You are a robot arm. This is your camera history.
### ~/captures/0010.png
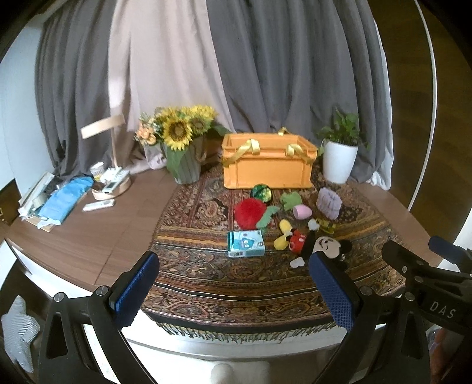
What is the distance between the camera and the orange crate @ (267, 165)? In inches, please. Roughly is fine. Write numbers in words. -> twenty-one inches
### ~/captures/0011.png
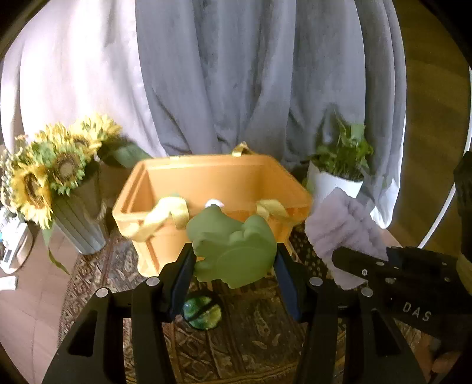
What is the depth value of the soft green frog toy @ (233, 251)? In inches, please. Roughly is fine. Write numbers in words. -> four inches
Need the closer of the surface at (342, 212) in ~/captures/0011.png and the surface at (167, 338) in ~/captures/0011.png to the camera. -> the surface at (342, 212) in ~/captures/0011.png
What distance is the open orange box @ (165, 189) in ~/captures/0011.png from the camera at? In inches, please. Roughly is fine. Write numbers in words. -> fifteen inches
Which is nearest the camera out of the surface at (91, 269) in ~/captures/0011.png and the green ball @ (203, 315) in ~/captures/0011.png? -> the green ball @ (203, 315) in ~/captures/0011.png
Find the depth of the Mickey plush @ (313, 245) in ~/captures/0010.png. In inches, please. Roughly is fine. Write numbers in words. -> thirteen inches
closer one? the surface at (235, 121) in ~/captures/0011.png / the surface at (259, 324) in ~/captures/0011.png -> the surface at (259, 324) in ~/captures/0011.png
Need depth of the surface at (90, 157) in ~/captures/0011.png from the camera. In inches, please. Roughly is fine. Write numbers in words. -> eight inches
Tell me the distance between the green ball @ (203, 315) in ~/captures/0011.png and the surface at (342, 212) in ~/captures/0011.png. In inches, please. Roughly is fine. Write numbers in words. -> eight inches
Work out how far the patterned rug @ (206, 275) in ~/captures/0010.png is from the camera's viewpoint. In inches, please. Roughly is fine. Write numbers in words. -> thirteen inches
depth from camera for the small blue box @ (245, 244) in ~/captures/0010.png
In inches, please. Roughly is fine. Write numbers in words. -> fourteen inches
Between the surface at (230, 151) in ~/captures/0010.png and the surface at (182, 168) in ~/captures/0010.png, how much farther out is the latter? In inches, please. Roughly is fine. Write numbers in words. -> three inches
